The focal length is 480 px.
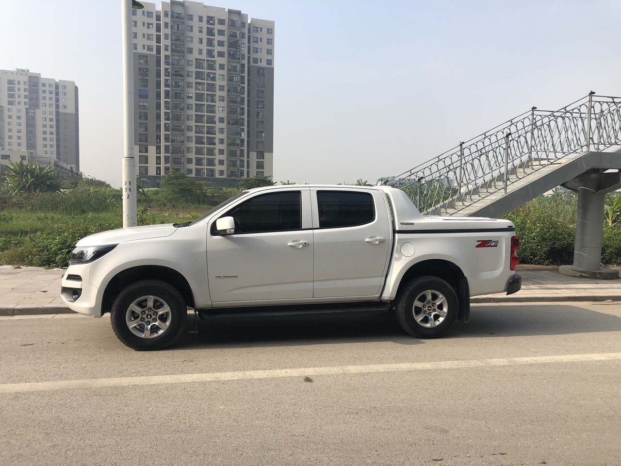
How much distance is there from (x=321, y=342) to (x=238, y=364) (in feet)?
4.17

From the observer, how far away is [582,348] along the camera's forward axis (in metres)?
5.88

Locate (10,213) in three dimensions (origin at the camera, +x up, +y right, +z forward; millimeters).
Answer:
(877, -13400, 21562)

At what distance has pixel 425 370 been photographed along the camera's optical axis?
4996 mm

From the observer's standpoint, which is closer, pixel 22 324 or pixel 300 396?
pixel 300 396

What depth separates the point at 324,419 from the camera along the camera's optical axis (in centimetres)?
379

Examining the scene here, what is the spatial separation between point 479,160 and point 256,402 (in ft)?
28.2

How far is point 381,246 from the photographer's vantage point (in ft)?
19.7

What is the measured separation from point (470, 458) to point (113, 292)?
14.2 ft

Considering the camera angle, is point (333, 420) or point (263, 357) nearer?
point (333, 420)

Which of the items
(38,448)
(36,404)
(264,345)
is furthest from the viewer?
(264,345)

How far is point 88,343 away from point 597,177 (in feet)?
37.0

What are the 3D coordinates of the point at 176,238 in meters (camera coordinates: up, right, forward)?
(-0.06, -1.55, 5.56)

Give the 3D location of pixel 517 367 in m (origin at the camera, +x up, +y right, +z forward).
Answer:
(-1.43, 2.20, 5.14)

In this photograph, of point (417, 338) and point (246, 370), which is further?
point (417, 338)

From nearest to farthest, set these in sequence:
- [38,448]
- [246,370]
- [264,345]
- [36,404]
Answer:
[38,448], [36,404], [246,370], [264,345]

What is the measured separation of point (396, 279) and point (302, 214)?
1411mm

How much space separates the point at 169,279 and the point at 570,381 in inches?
175

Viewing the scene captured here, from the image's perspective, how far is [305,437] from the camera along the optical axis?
3.49m

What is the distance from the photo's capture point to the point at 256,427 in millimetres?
3645

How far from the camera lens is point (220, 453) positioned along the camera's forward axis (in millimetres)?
3242

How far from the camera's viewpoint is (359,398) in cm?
423

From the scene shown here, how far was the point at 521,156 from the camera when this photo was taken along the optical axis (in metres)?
11.0
